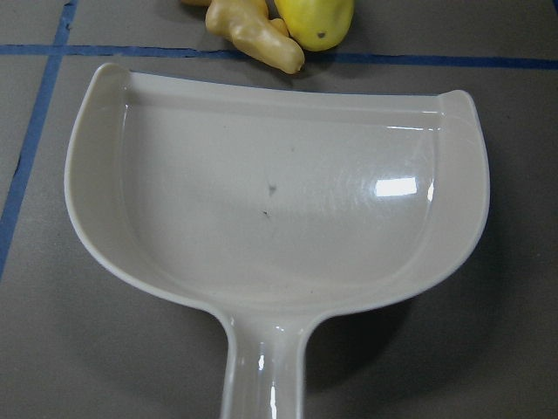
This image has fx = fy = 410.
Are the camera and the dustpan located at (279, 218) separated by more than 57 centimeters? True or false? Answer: false
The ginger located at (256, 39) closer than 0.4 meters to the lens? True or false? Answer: true
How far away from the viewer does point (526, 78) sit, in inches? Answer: Point (526, 78) sits about 11.8 inches away.
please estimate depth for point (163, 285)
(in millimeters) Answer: Maybe 221 millimeters.
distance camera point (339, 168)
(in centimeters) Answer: Depth: 26.1 centimeters.
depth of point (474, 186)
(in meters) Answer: That's 0.235 meters.
